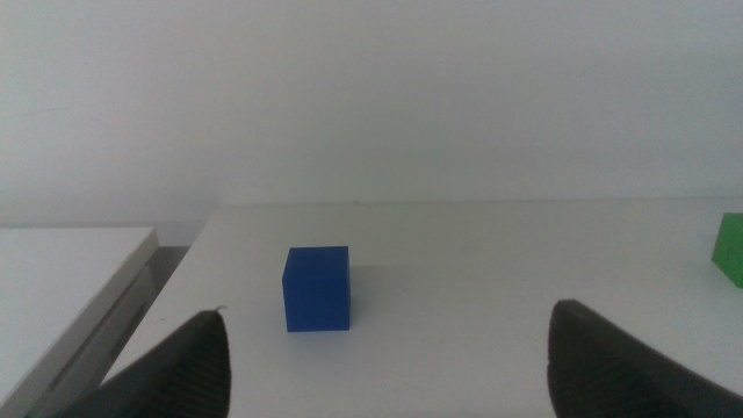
> Give the lateral move that would center the gripper on the blue cube. Reply in plain English.
Roughly 0.046 m to the left for the blue cube.
> Measured only along the gripper's pointing direction, how far away from the fingertips is the blue cube? Reply in plain English.
0.257 m more.
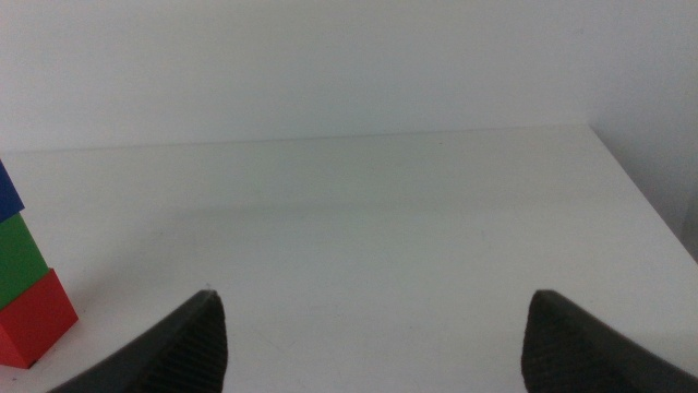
> Give the lateral move that would center the gripper on the green cube. Reply in plain English.
Roughly 0.232 m to the left for the green cube.
> Measured only along the gripper's pointing direction, how far away from the fingertips is the green cube? Reply in plain English.
0.203 m more.
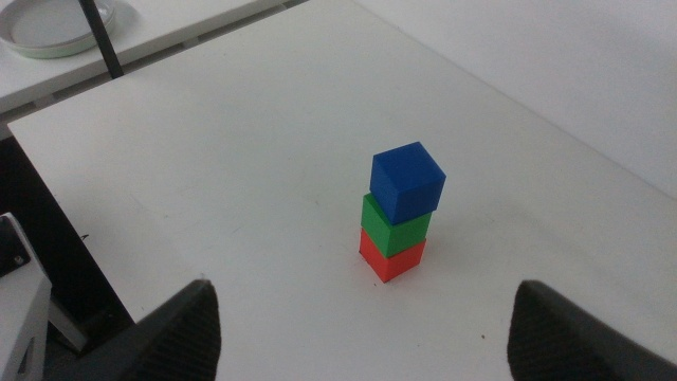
> Give the lateral move that would center the gripper on the green cube near (394, 237). Reply in plain English.
Roughly 0.046 m to the right for the green cube near (394, 237).
> Measured only along the gripper's pointing direction, how far away from the fingertips is the green cube near (394, 237)? Reply in plain English.
0.323 m more.
